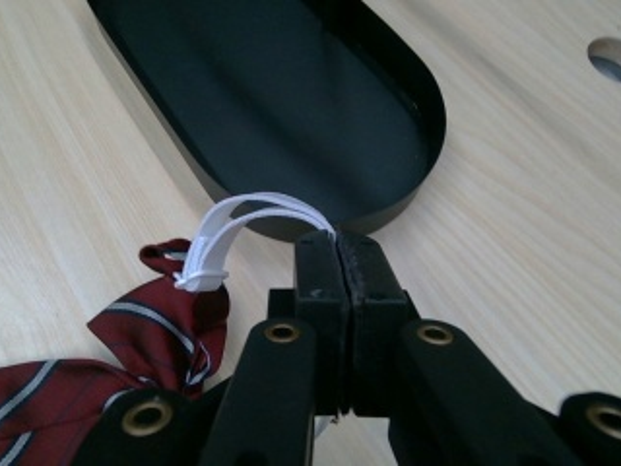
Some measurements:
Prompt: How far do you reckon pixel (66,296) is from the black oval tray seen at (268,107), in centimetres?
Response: Roughly 16.4 cm in a straight line.

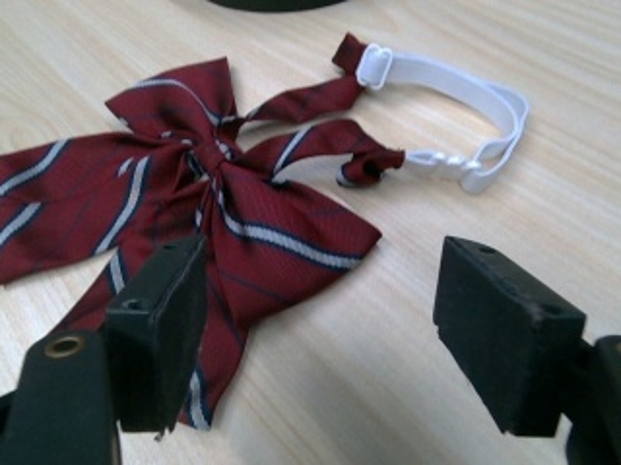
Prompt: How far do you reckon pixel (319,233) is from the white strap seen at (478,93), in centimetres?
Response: Roughly 9.1 cm in a straight line.

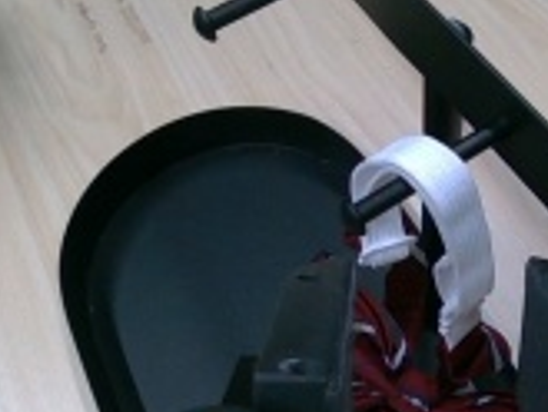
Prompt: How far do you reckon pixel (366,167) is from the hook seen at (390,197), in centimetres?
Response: Roughly 1.8 cm in a straight line.

